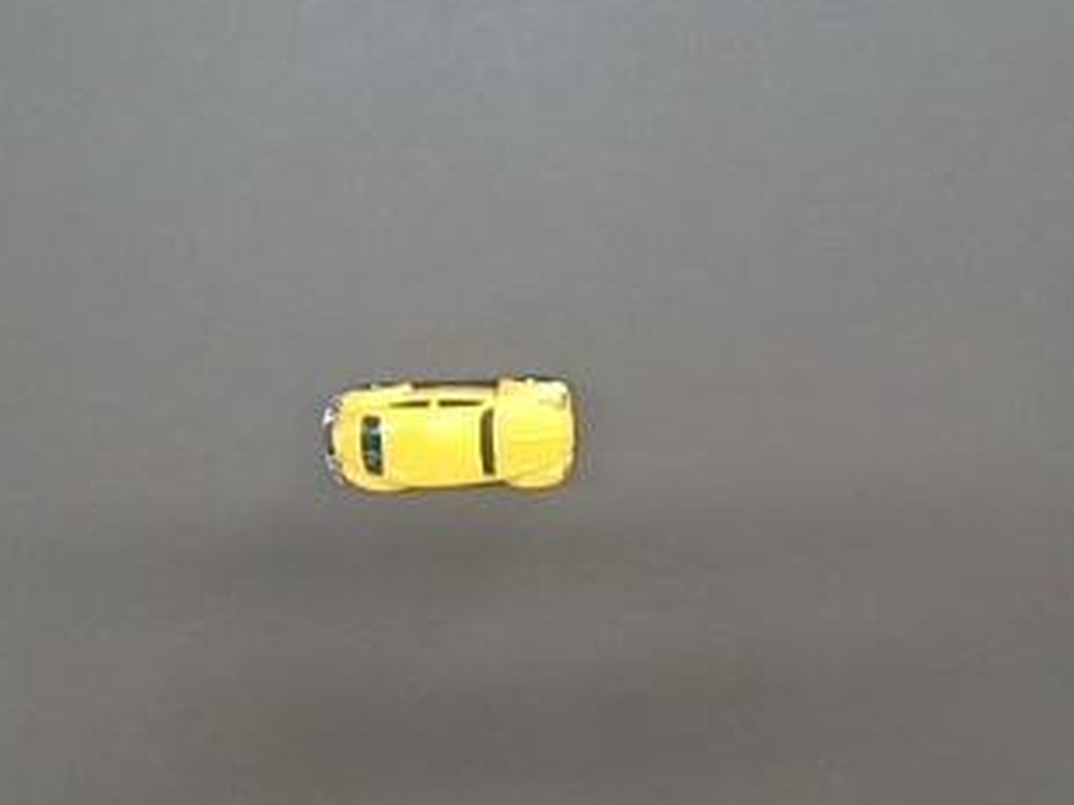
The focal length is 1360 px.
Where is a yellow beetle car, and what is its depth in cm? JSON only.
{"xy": [404, 435], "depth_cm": 58.1}
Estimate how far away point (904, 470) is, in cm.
62.2
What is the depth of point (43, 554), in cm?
61.9
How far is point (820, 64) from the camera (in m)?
0.581
